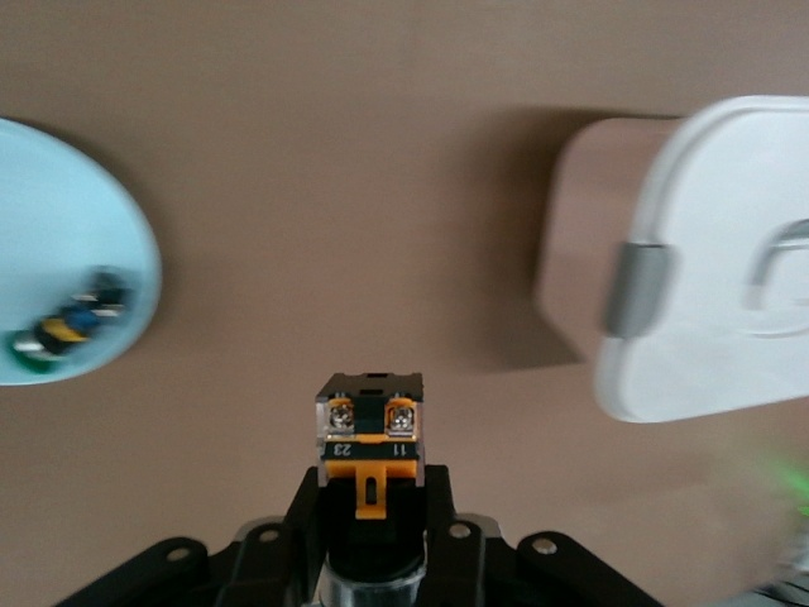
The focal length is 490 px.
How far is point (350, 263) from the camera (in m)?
0.407
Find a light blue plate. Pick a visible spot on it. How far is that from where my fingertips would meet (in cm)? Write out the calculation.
Where the fingertips would meet: at (377, 494), depth ≈ 16.4 cm
Light blue plate: at (71, 221), depth ≈ 33.0 cm
Ahead = object depth - fingertip depth = 33.0 - 16.4 = 16.6 cm
Right of the fingertips ≈ -21.9 cm
Down from the fingertips ≈ -12.2 cm
Straight-line distance = sqrt(ahead^2 + right^2 + down^2) = sqrt(16.6^2 + (-21.9)^2 + (-12.2)^2) = 30.1 cm
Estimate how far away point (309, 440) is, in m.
0.470
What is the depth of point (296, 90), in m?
0.340
